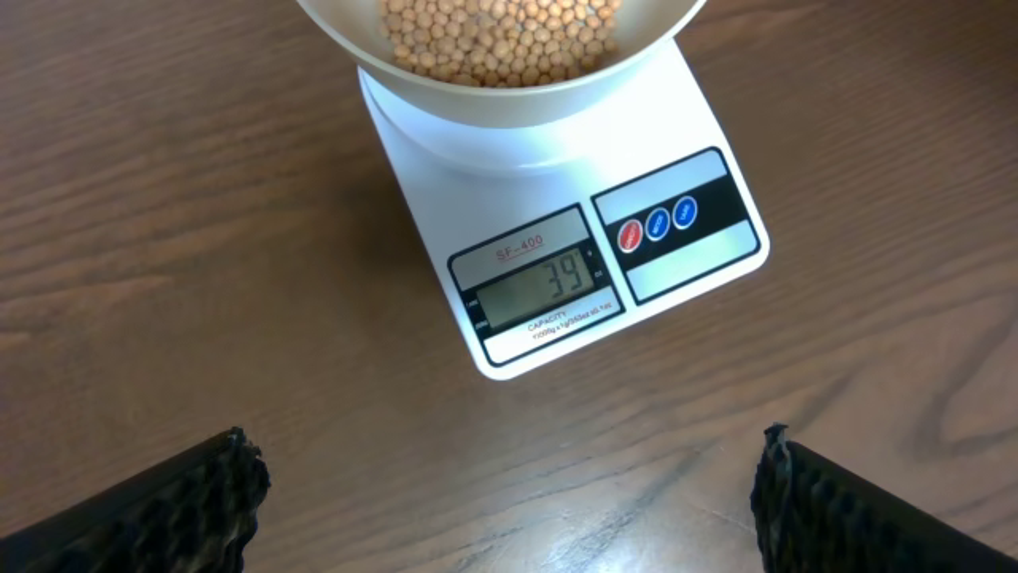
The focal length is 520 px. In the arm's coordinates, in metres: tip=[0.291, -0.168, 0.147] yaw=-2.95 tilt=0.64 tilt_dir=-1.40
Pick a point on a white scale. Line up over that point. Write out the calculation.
White scale: at (589, 222)
Where the gripper would land: (505, 418)
Error right in the image ≈ 0.038 m
Error up in the image ≈ 0.091 m
Image right, in the arm's axes = (cos(yaw), sin(yaw)) = (cos(-2.95), sin(-2.95)) = (-0.982, -0.190)
Image up, in the arm's axes = (-sin(yaw), cos(yaw)) = (0.190, -0.982)
Move = error right × image right + error up × image up = 0.038 × (-0.982, -0.190) + 0.091 × (0.190, -0.982) = (-0.020, -0.097) m
Target = tip + move = (0.291, -0.168) + (-0.020, -0.097) = (0.271, -0.265) m
Length of the move = √((-0.020)² + (-0.097)²) = 0.099 m
Lined up before the move (within 0.02 m)? 0.099 ≥ 0.02, so no
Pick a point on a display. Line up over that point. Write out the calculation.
Display: at (552, 280)
Where the gripper would land: (505, 418)
Error right in the image ≈ 0.022 m
Error up in the image ≈ 0.064 m
Image right, in the arm's axes = (cos(yaw), sin(yaw)) = (cos(-2.95), sin(-2.95)) = (-0.982, -0.190)
Image up, in the arm's axes = (-sin(yaw), cos(yaw)) = (0.190, -0.982)
Move = error right × image right + error up × image up = 0.022 × (-0.982, -0.190) + 0.064 × (0.190, -0.982) = (-0.009, -0.067) m
Target = tip + move = (0.291, -0.168) + (-0.009, -0.067) = (0.282, -0.235) m
Length of the move = √((-0.009)² + (-0.067)²) = 0.068 m
Lined up before the move (within 0.02 m)? 0.068 ≥ 0.02, so no
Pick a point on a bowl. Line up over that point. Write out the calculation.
Bowl: at (465, 109)
Where the gripper would land: (505, 418)
Error right in the image ≈ -0.015 m
Error up in the image ≈ 0.110 m
Image right, in the arm's axes = (cos(yaw), sin(yaw)) = (cos(-2.95), sin(-2.95)) = (-0.982, -0.190)
Image up, in the arm's axes = (-sin(yaw), cos(yaw)) = (0.190, -0.982)
Move = error right × image right + error up × image up = -0.015 × (-0.982, -0.190) + 0.110 × (0.190, -0.982) = (0.036, -0.105) m
Target = tip + move = (0.291, -0.168) + (0.036, -0.105) = (0.327, -0.273) m
Length of the move = √(0.036² + (-0.105)²) = 0.111 m
Lined up before the move (within 0.02 m)? 0.111 ≥ 0.02, so no
